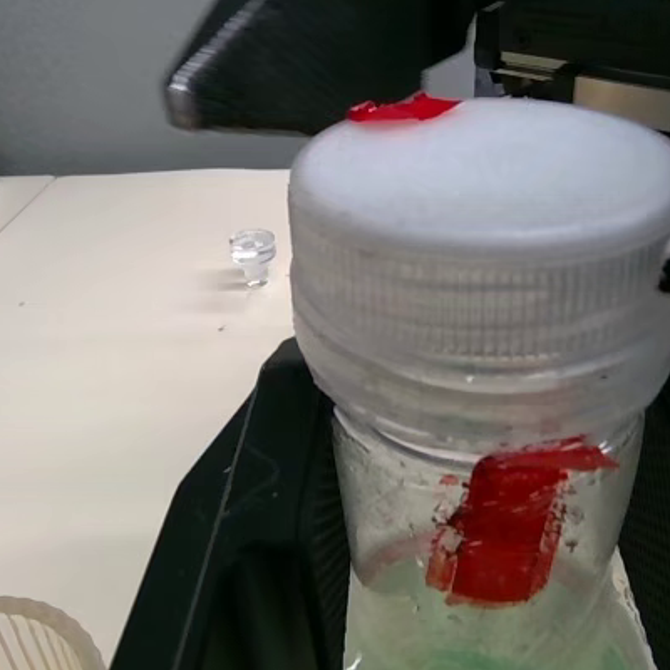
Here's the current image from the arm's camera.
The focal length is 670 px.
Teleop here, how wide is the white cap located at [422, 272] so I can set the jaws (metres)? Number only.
0.032
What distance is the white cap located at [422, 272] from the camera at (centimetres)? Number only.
5.2
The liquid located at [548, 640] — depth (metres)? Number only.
0.071
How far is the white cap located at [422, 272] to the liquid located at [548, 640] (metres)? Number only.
0.046
